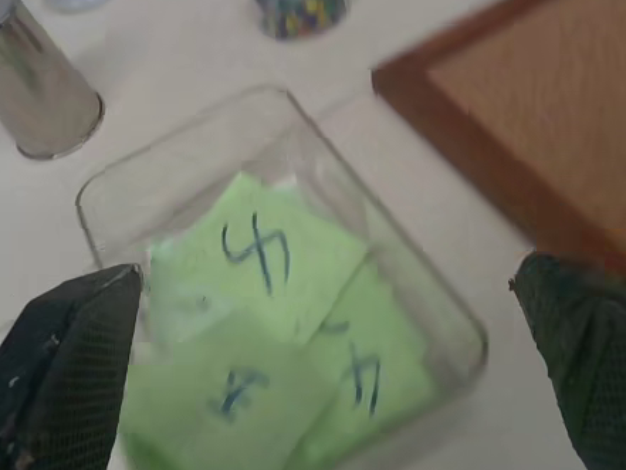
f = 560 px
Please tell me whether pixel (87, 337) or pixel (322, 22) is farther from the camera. Pixel (322, 22).
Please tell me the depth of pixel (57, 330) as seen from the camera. 0.069 meters.
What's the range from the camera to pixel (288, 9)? 0.326 meters.
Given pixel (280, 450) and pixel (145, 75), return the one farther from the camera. Pixel (145, 75).
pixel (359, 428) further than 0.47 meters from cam No.
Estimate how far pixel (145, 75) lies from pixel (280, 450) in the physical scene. 0.264 meters.
